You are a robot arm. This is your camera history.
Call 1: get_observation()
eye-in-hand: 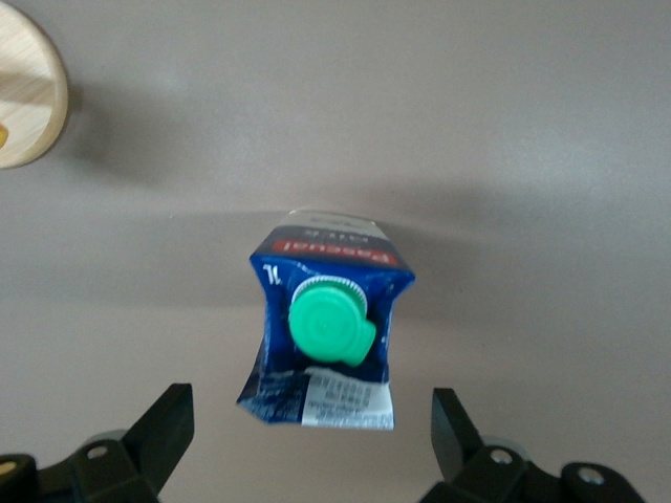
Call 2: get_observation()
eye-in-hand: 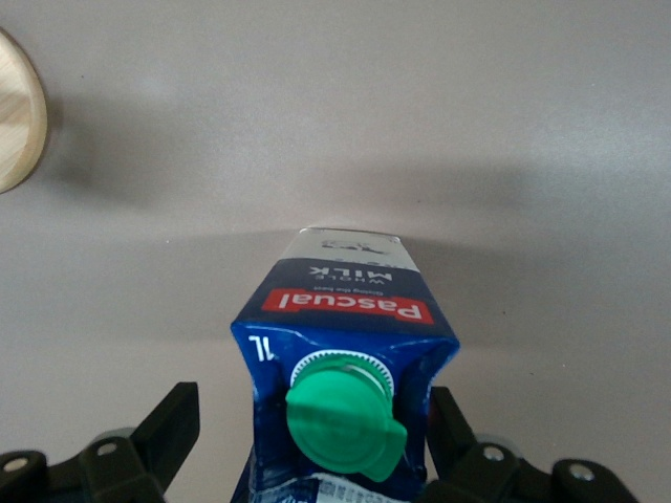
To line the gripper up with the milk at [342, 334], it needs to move 0.5 inches right.
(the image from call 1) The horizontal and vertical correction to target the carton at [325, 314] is 0.2 inches right and 1.6 inches up.
